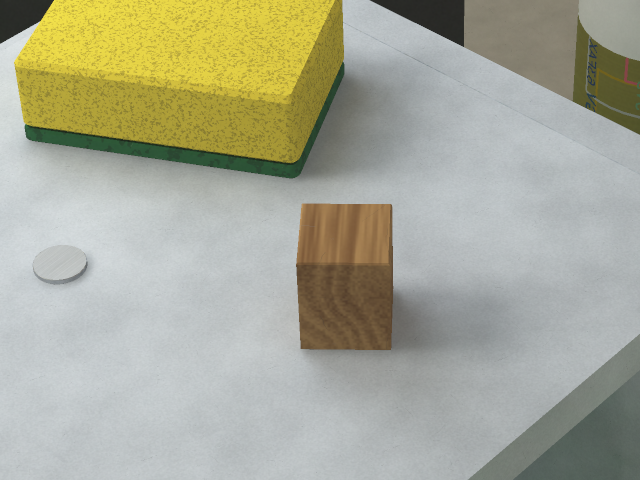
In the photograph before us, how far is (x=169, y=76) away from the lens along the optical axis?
698 mm

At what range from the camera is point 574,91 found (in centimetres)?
102.9

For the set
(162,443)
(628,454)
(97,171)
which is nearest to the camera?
(162,443)

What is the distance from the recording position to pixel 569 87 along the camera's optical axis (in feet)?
9.188

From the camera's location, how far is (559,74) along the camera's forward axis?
282.4 centimetres

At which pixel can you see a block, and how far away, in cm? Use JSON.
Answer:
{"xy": [345, 276], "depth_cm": 62.2}

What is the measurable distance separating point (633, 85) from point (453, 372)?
38.2cm

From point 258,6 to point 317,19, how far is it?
0.023 m

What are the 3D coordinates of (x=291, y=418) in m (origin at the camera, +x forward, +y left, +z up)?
(0.621, 0.009, -0.055)

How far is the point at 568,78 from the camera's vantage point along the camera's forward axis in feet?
9.241

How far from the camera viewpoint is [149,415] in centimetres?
62.4

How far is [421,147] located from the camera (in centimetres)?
72.1

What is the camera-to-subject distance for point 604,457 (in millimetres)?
803

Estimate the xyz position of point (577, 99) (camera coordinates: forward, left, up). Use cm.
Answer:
(102.3, -13.1, 7.1)

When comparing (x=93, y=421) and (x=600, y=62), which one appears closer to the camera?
(x=93, y=421)

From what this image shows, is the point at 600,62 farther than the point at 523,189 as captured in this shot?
Yes

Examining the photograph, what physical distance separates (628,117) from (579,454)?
0.776ft

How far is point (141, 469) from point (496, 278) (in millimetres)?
139
